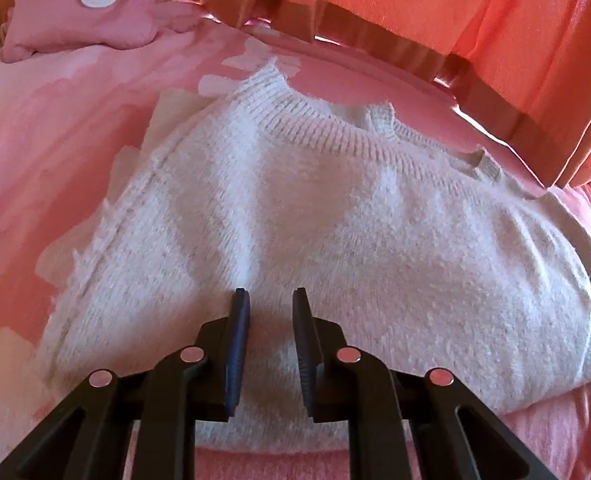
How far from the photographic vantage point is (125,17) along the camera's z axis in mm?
253

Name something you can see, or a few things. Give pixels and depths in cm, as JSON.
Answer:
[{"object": "white knitted sweater", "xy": [320, 243], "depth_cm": 14.8}, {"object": "small pink pouch", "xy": [93, 11], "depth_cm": 22.6}]

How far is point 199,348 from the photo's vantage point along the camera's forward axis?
0.08m

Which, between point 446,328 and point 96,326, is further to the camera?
point 446,328

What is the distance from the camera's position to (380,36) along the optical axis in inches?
15.74

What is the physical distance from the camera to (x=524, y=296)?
0.545ft

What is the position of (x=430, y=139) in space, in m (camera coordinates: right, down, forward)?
(0.163, -0.117, 0.325)

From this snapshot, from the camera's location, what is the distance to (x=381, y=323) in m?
0.13

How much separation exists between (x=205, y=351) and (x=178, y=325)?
29 mm

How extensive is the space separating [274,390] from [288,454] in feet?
0.11

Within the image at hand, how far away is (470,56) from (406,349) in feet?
1.80

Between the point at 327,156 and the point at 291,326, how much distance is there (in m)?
0.11

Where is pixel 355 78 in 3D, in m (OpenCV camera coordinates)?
(0.088, -0.222, 0.378)

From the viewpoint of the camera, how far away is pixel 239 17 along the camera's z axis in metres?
0.36

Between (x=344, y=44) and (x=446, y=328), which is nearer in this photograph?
(x=446, y=328)

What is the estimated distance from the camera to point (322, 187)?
172 millimetres

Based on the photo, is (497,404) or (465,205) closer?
(497,404)

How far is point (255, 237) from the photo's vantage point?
0.457ft
